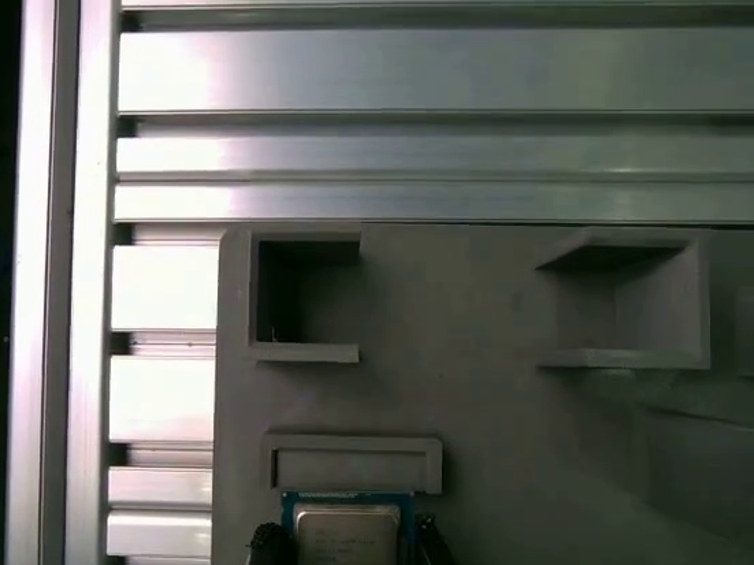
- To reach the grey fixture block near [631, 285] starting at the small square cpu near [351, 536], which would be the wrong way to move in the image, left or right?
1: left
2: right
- 1: left
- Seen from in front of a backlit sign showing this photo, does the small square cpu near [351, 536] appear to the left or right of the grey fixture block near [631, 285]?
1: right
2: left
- 2: left
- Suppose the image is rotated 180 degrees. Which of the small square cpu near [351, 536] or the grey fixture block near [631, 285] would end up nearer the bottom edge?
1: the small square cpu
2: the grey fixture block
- 2: the grey fixture block
